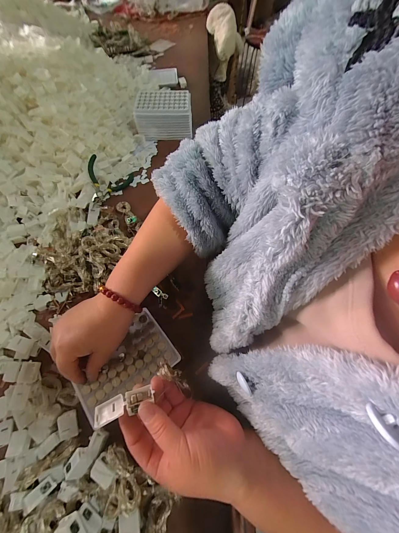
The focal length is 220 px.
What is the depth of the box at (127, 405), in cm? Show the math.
Opposite edges: (93, 418), (153, 393)
Actual size across the line of sight ≈ 6.3 cm
Size in the image = √((153 − 93)² + (418 − 393)²) = 65 px
Depth = focal length × actual size ÷ size in the image = 220 × 6.3 ÷ 65 = 21.3 cm
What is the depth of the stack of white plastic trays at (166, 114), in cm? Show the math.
Opposite edges: (133, 114), (191, 114)
Actual size across the line of sight ≈ 14.1 cm
Size in the image = 191 − 133 = 58 px
Depth = focal length × actual size ÷ size in the image = 220 × 14.1 ÷ 58 = 53.5 cm
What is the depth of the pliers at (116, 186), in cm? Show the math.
Opposite edges: (88, 159), (132, 182)
Actual size across the line of sight ≈ 10.2 cm
Size in the image = √((132 − 88)² + (182 − 159)²) = 50 px
Depth = focal length × actual size ÷ size in the image = 220 × 10.2 ÷ 50 = 44.9 cm
